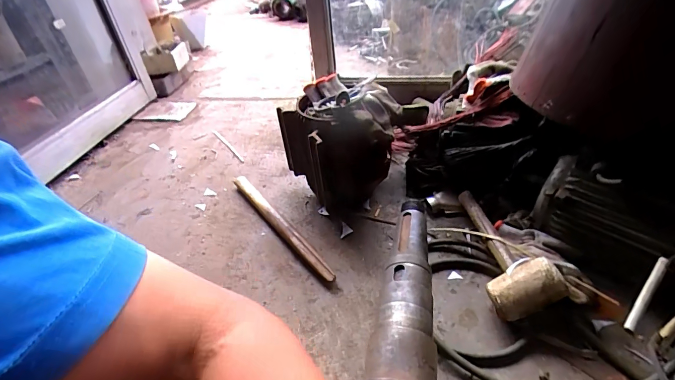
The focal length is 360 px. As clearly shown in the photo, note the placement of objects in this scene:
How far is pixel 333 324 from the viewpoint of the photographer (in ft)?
2.035

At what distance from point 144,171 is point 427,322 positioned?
0.957m

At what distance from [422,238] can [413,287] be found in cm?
10.4

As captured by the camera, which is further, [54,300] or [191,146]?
[191,146]

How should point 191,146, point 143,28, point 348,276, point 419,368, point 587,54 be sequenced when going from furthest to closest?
point 143,28
point 191,146
point 348,276
point 587,54
point 419,368

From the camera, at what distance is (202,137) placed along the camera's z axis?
117.6 centimetres

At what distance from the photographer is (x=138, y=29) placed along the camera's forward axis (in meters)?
1.665

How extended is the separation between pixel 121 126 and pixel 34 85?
0.901 feet

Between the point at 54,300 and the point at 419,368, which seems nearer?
the point at 54,300

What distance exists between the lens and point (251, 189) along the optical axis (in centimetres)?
88.3

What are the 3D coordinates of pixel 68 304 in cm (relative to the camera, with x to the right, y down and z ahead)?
(-11.5, 4.9, 15.3)

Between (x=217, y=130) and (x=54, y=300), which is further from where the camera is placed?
(x=217, y=130)

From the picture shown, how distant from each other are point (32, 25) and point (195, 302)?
147.4 cm

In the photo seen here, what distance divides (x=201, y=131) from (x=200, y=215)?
459mm

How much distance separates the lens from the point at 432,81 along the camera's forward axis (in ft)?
3.724

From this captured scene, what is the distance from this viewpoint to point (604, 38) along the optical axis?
1.608ft

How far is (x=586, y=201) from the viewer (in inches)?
23.47

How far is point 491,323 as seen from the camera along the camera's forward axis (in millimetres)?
586

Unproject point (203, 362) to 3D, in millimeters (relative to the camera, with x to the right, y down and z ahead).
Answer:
(-72, 93, 192)

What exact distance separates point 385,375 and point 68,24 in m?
1.453

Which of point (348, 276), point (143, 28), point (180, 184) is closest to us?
point (348, 276)

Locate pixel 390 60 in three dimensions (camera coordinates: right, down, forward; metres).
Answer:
(0.220, -0.536, 1.484)

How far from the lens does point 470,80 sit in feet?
2.593
